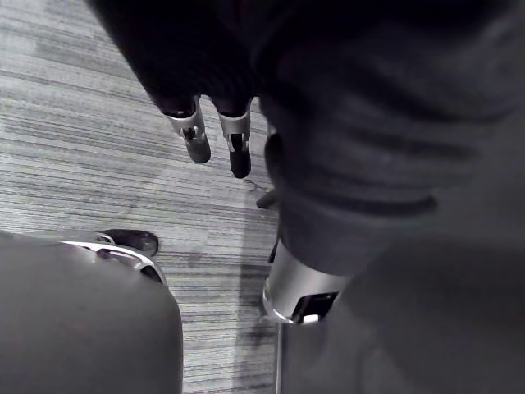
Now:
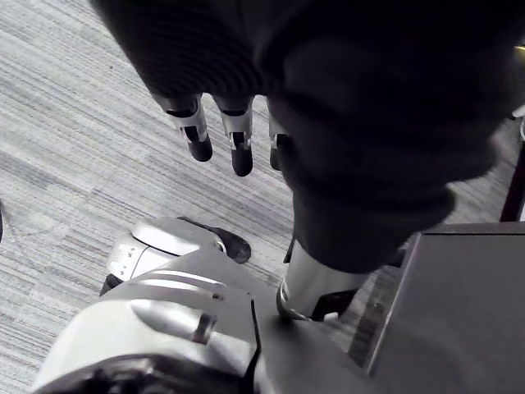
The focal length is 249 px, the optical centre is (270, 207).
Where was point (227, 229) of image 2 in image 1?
[122, 227]
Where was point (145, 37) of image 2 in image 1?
on the gripper
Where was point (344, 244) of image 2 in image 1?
on the gripper
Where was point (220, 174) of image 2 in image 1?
[90, 172]
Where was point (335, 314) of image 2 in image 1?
on the gripper
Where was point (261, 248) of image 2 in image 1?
[168, 233]
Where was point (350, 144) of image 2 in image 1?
on the gripper
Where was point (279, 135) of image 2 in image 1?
on the gripper
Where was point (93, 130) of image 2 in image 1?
out of view
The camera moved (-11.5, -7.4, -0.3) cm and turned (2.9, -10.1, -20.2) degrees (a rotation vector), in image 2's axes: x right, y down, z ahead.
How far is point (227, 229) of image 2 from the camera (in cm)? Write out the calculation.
Match in image 1: (122, 227)
Lens distortion: small
With the camera's turn undone = (122, 227) rotated by (-2.9, 10.1, 20.2) degrees = (175, 196)
Disparity in x = 175 - 227 = -52 px
Pixels from centre = 175 - 270 = -95 px
Depth = (focal length × move right - pixels from centre × move ahead) / disparity = (249 × (-11.5) - (-95) × (-0.3)) / (-52) = (-2863.5 - 28.5) / (-52) = -2892 / (-52) = 55.6 cm
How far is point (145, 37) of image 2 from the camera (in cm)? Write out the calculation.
Match in image 1: it moves with the camera, so can't triangulate
Depth by eye ≈ 6.6 cm
